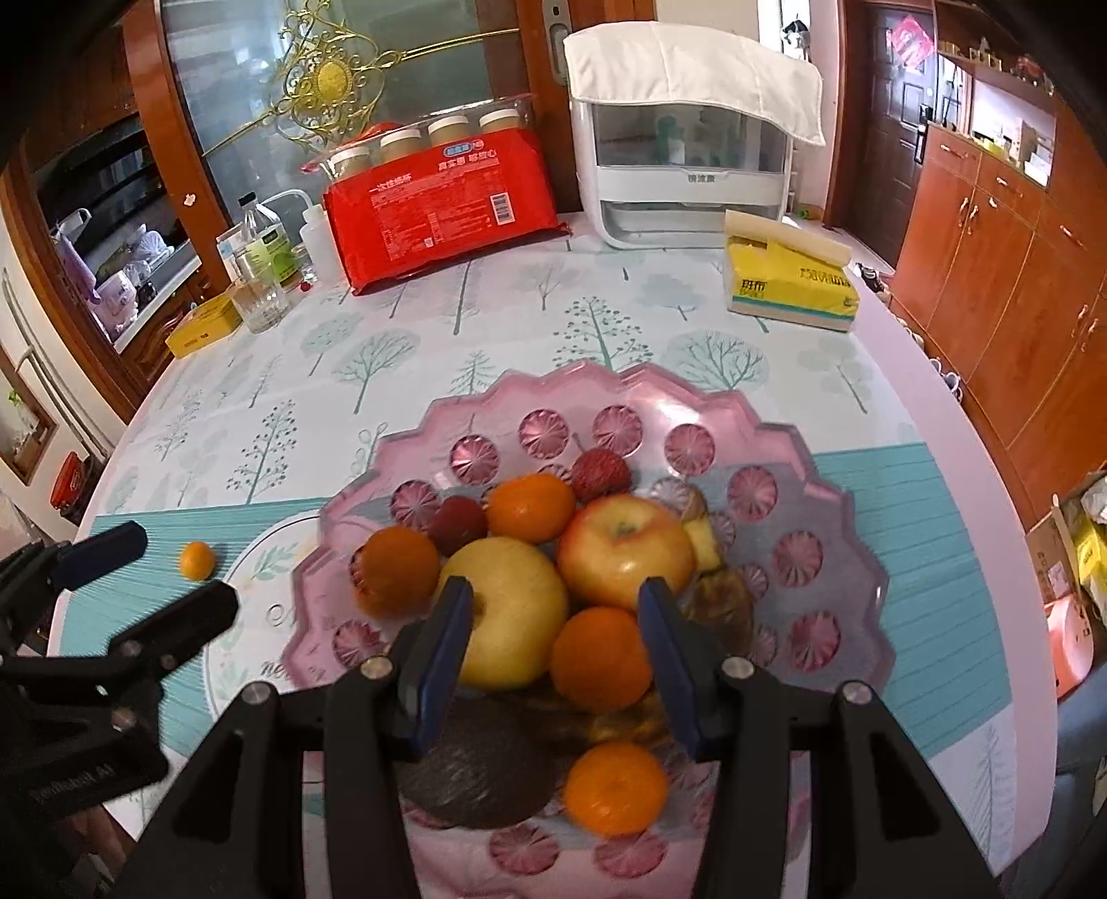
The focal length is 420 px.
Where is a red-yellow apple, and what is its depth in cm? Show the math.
Pixel: (625, 550)
Endpoints: (563, 577), (684, 525)
Apparent size = √((684 - 563)² + (577 - 525)²) = 132 px
Real size ≈ 5.9 cm
Depth = focal length · real size / apparent size = 420 · 5.9 / 132 = 18.8 cm
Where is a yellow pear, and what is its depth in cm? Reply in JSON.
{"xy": [508, 609], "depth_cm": 16.5}
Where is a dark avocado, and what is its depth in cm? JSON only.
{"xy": [478, 775], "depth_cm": 11.5}
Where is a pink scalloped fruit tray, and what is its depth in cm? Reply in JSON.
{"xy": [775, 451], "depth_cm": 19.7}
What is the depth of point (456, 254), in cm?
47.3
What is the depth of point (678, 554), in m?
0.175
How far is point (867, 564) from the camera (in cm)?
14.8
